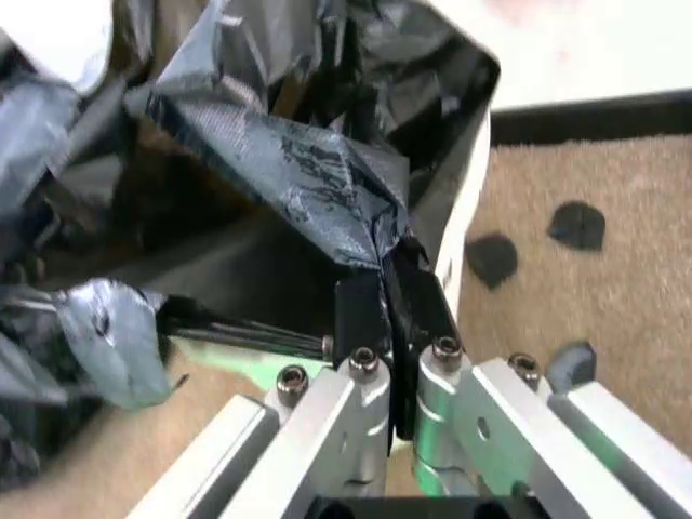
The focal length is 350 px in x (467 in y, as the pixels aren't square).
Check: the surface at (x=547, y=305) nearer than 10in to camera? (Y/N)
N
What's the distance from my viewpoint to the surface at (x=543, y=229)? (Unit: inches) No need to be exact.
19in
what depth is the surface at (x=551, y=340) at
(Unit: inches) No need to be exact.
16in
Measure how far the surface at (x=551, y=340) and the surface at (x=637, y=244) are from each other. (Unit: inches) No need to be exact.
6in
